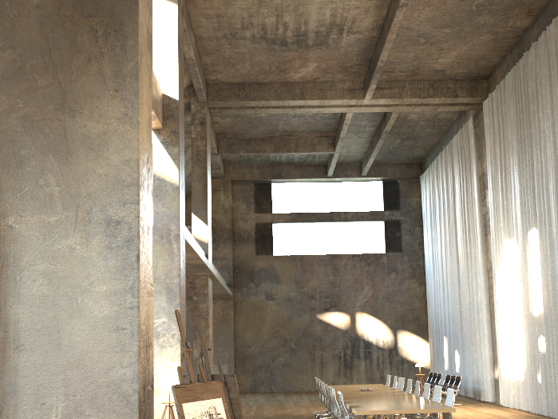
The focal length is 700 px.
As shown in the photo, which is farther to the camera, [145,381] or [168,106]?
[168,106]

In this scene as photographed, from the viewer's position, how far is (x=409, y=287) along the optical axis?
1137 inches

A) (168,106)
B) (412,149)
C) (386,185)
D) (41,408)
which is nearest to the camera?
(41,408)

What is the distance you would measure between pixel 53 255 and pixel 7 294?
44 centimetres

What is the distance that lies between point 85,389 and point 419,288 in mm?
24938

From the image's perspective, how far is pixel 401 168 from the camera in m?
29.5

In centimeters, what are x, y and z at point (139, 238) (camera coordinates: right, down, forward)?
(-105, 22, 533)

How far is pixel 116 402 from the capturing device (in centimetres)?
508

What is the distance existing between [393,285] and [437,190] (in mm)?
4927

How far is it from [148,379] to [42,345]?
0.84 meters

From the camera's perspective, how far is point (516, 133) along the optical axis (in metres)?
17.6

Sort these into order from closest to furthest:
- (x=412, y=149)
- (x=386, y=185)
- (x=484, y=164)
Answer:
1. (x=484, y=164)
2. (x=412, y=149)
3. (x=386, y=185)

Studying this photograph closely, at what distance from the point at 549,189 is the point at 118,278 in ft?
41.5

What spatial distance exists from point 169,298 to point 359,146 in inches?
643

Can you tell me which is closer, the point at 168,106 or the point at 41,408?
the point at 41,408

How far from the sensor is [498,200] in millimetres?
19097

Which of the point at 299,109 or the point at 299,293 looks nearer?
the point at 299,109

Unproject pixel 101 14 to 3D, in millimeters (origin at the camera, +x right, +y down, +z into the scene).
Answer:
(-1385, -1512, 5667)

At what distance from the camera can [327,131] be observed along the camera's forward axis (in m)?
25.1

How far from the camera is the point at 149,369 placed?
554 centimetres

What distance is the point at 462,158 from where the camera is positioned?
22.6 meters

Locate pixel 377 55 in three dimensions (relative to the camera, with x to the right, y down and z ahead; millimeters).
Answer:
(2481, -3821, 17866)

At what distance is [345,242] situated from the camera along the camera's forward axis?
188 feet
